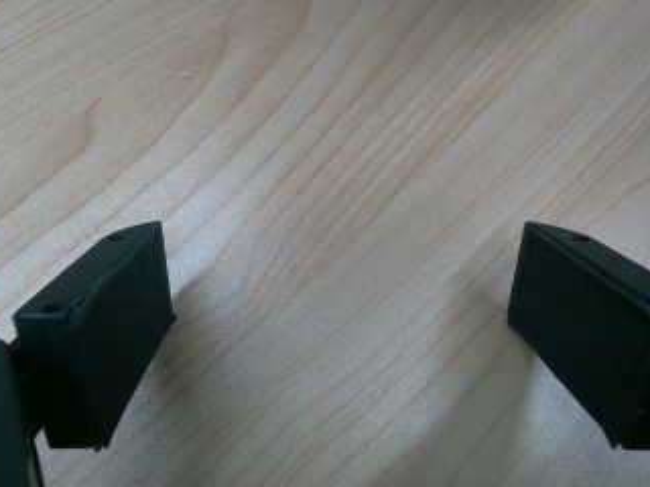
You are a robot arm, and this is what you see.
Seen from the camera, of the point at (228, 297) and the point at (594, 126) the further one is the point at (594, 126).
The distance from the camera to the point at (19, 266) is 10 cm.
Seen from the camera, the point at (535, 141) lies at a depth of 13 cm.
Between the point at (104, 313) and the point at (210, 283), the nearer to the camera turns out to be the point at (104, 313).
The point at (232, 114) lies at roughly 13 cm from the camera.
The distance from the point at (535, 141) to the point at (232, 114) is 9 cm.
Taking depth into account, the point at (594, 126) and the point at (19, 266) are 16 cm apart.
